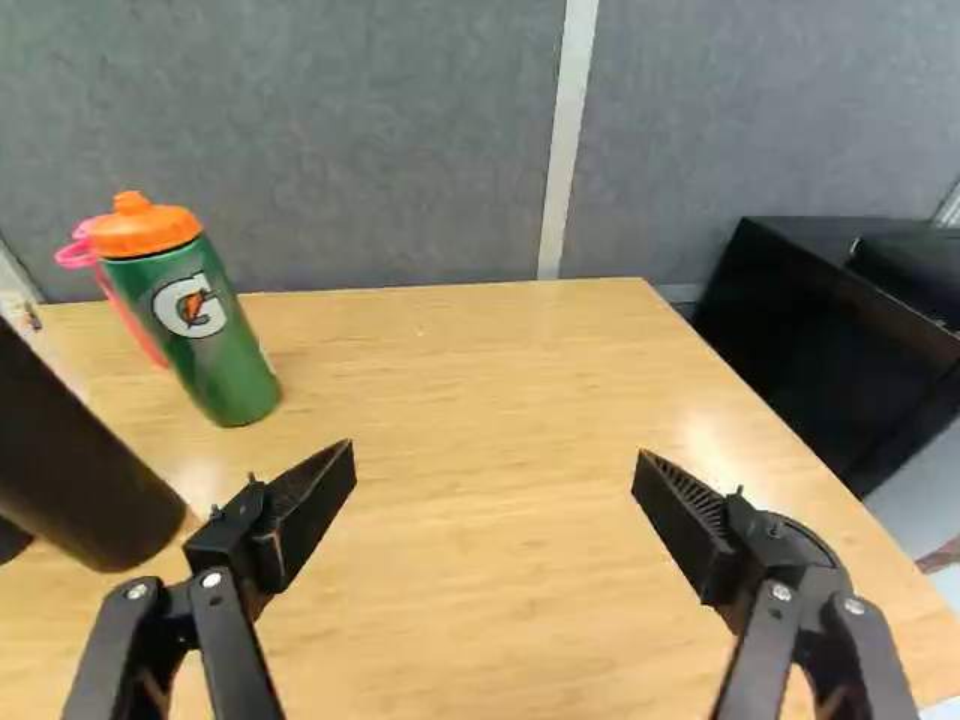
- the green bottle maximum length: 21.9 centimetres
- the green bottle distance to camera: 26.5 centimetres
